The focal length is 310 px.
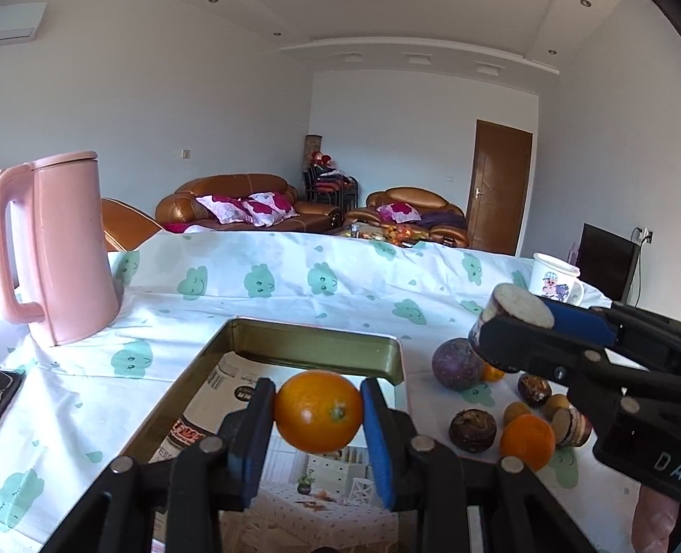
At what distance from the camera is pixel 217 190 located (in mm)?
2692

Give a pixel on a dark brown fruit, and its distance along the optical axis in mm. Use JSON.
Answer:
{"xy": [472, 430], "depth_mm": 184}

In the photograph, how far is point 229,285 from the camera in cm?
40.7

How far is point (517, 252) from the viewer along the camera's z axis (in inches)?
158.51

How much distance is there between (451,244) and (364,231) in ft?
4.542

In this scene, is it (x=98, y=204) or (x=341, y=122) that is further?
(x=341, y=122)

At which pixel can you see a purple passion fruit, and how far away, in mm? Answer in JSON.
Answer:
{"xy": [458, 365], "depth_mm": 241}

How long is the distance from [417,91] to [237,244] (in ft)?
15.073

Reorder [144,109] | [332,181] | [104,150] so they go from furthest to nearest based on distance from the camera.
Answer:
1. [332,181]
2. [144,109]
3. [104,150]

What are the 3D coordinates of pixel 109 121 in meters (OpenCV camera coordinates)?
(-1.762, -1.309, 1.647)

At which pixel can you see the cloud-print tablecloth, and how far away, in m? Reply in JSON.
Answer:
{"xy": [306, 279], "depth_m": 0.445}

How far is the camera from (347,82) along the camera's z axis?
4152 mm

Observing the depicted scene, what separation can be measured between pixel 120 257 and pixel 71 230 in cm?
16.5

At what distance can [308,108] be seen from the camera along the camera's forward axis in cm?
440.4

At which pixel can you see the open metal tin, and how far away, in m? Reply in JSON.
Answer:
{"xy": [316, 351], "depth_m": 0.261}

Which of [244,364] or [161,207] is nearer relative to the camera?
[244,364]

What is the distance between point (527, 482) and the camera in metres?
0.053

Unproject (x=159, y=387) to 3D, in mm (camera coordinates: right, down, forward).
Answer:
(-151, 90, 208)

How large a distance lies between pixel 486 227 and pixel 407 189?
1309 mm

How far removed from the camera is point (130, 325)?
0.934 feet

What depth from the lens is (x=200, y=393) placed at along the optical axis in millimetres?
201

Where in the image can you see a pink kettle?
(53, 249)
